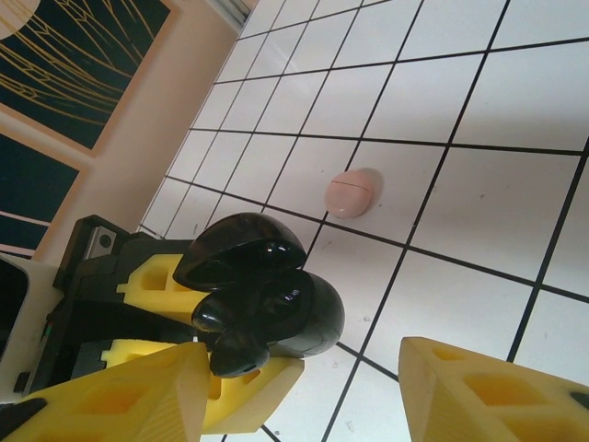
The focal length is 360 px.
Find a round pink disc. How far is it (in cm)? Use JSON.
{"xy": [348, 193], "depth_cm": 35.0}
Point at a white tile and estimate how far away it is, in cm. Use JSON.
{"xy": [491, 212], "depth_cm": 27.7}
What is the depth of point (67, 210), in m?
0.65
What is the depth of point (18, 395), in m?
0.13
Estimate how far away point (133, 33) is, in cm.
65.8
